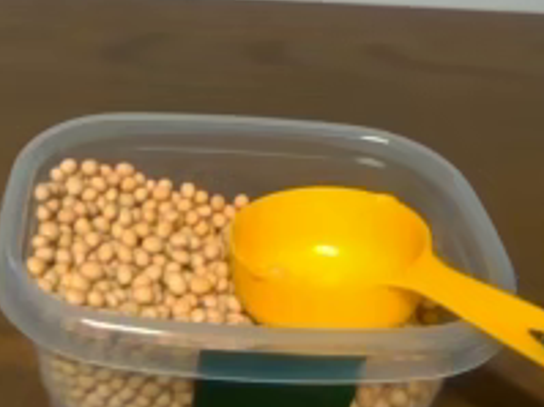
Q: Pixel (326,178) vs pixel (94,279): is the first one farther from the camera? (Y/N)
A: Y
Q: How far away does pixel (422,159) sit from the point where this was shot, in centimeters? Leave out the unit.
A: 33.1
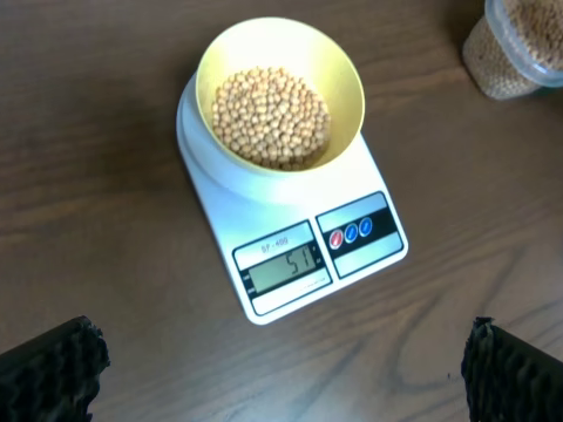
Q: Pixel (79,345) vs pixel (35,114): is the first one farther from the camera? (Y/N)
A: N
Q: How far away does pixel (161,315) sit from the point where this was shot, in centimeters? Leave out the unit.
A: 28.9
